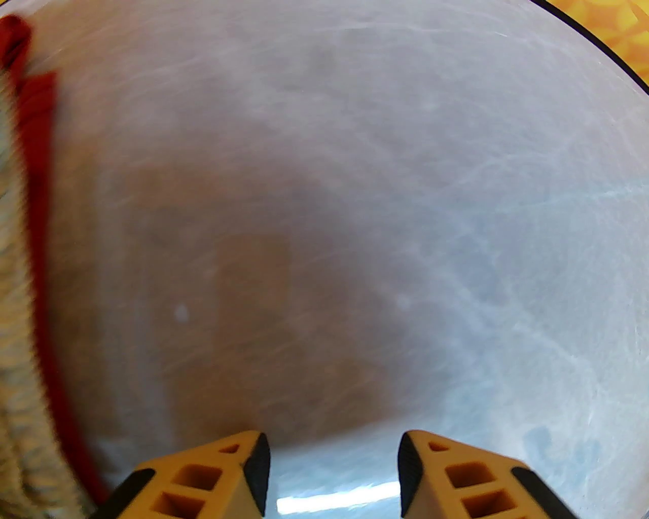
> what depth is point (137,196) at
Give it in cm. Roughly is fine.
9
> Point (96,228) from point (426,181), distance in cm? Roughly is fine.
11
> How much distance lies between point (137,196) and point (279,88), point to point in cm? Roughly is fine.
5
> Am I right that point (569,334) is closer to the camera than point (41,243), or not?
No
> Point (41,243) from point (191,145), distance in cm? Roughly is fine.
6
